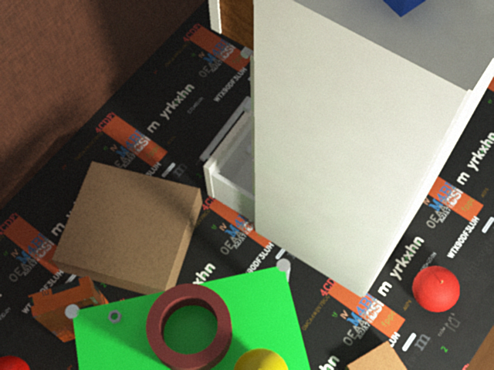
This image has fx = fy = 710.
distant one of the box at pixel <129, 230>, pixel <218, 363> = box at pixel <129, 230>
pixel <354, 366> observed depth (feet) = 4
pixel <200, 274> z distance from camera (feet) = 4
pixel <93, 227> range from camera (feet) = 4
pixel <127, 186> distance from lens (feet) = 4
